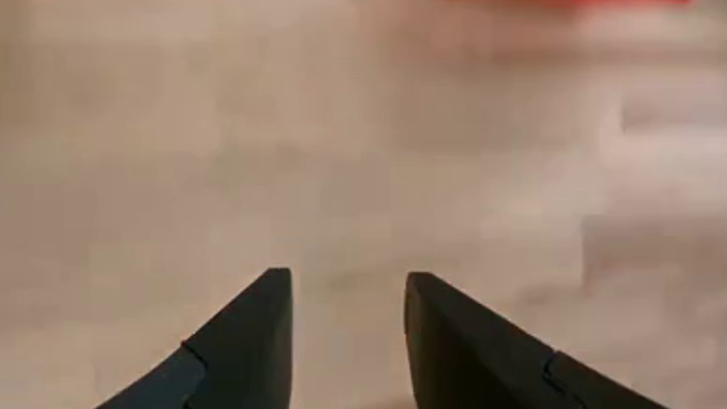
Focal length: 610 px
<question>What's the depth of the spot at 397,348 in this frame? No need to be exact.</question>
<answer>The depth is 0.32 meters.</answer>
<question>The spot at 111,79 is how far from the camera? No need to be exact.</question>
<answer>0.24 meters from the camera.</answer>
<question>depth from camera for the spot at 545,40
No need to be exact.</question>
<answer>0.38 meters or so.</answer>
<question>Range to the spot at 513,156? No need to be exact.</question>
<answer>About 0.37 meters.</answer>
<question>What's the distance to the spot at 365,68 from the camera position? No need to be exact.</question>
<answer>Depth: 0.31 meters.</answer>
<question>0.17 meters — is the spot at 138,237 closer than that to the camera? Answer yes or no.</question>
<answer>no</answer>
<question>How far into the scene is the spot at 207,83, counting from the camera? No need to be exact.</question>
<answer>Roughly 0.27 meters from the viewpoint.</answer>
